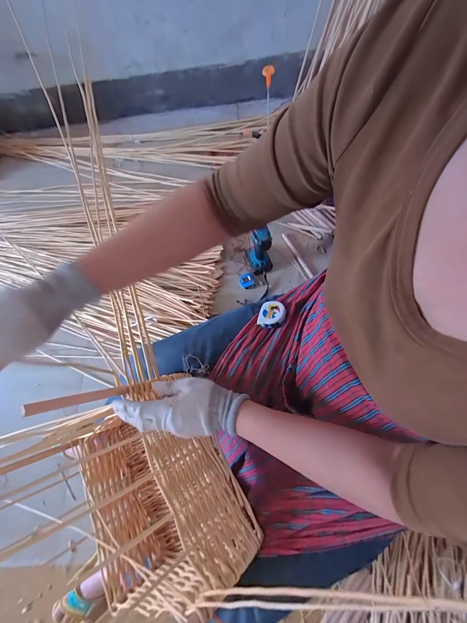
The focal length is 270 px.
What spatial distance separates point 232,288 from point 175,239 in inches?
26.39

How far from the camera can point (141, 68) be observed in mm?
1178

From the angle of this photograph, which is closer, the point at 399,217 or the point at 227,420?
the point at 399,217

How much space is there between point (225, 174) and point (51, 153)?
1.32 metres

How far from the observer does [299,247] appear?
103.2 centimetres

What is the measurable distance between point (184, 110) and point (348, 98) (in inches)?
56.75

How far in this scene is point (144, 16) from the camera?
1.00m

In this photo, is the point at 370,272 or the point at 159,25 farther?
the point at 159,25

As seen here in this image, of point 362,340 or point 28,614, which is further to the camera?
point 28,614

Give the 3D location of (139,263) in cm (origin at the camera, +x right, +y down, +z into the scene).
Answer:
(-11.0, -5.6, 32.1)

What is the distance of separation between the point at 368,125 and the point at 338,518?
49.2cm

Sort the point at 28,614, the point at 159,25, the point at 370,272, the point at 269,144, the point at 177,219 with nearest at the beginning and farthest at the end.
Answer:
the point at 370,272 < the point at 269,144 < the point at 177,219 < the point at 28,614 < the point at 159,25

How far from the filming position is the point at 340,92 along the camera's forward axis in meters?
0.21

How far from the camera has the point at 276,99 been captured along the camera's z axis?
1321 mm

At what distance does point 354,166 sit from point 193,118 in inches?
57.29

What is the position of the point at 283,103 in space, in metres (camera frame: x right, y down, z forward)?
(0.244, -1.013, 1.335)

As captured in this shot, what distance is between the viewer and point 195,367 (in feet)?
1.72

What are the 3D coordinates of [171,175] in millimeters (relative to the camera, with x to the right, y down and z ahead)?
(-270, -589, 1186)

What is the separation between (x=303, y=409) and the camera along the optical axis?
18.37 inches

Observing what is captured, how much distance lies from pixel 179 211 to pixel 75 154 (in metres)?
1.27

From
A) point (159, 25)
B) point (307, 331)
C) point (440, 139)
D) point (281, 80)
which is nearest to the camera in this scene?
point (440, 139)

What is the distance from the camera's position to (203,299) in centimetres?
93.7

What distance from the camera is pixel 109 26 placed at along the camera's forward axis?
99.3 cm
